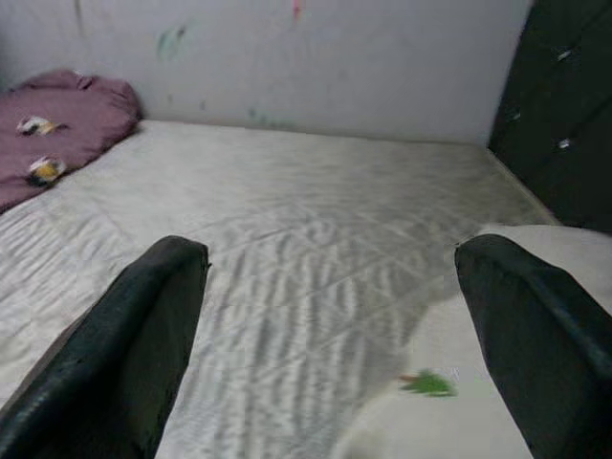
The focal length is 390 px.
Between pixel column 242, row 377 and pixel column 118, row 93, the one that lies farther from the camera is pixel column 118, row 93.
The camera sees pixel column 90, row 192 at a depth of 91 cm.
Relative to the camera, pixel column 180, row 183 sits at a depth of 98 cm.
Between pixel column 242, row 377 and pixel column 180, row 183, the distance is 60 cm.
